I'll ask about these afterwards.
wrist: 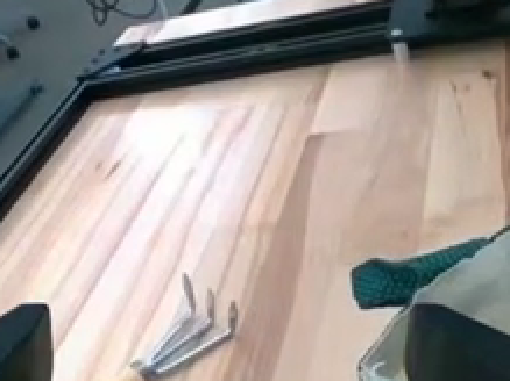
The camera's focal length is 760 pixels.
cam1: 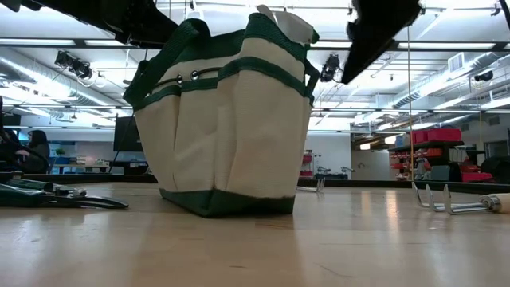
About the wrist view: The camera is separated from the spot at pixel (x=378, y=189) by 49.3cm.
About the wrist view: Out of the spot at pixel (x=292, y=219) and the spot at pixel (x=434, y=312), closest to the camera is the spot at pixel (x=434, y=312).
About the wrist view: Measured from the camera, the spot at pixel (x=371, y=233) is 46.0cm away.
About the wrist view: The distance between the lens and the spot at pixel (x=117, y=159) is 63.0cm.
